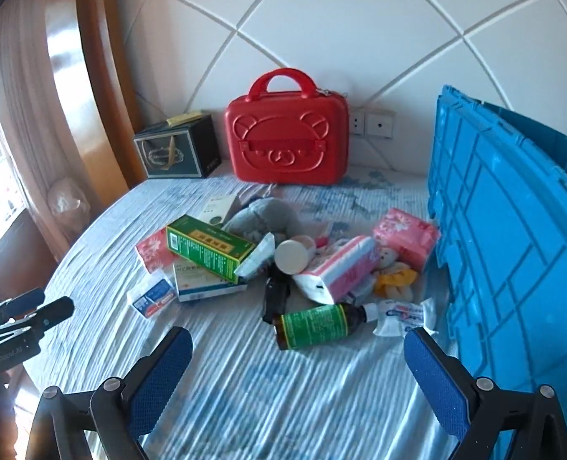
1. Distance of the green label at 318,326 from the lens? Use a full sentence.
The green label at 318,326 sits 31.4 centimetres from the camera.
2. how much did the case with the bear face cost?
The photo can't tell me what it cost.
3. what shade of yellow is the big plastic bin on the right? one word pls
Blue.
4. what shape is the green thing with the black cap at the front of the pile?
It's a cylinder.
